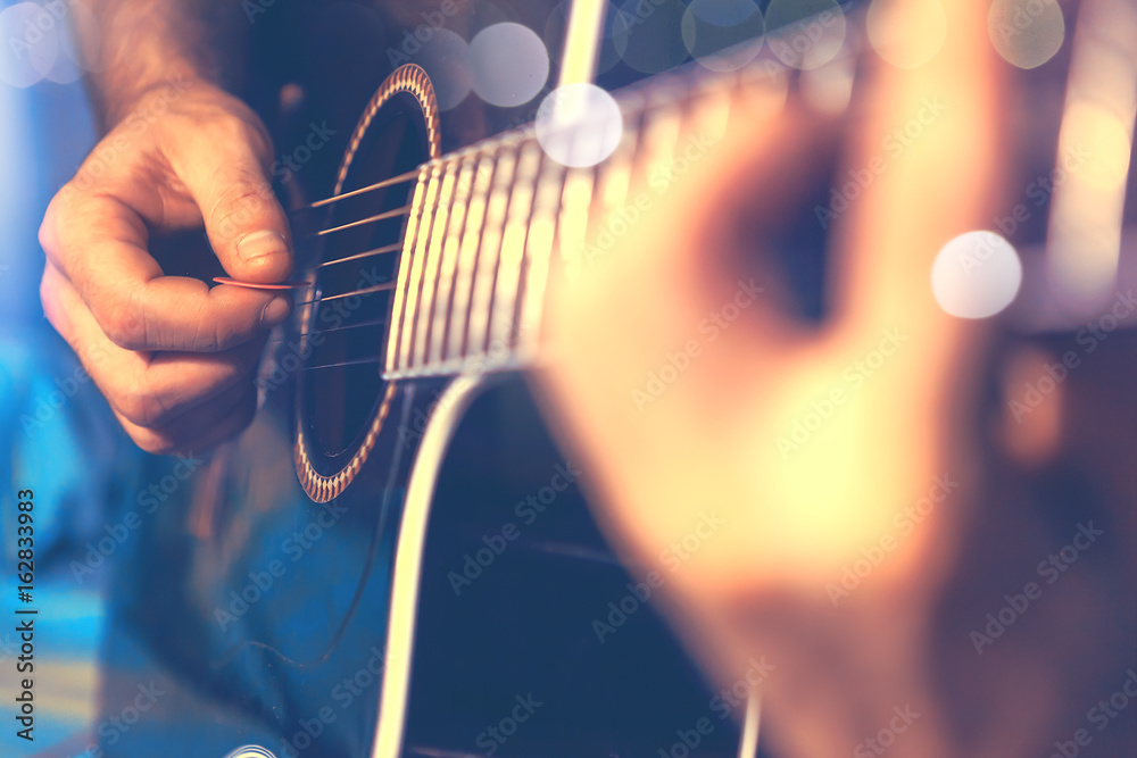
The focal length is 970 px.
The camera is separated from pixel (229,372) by 11 inches.
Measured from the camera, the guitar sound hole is 11 inches away.
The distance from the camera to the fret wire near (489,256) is 8 inches.
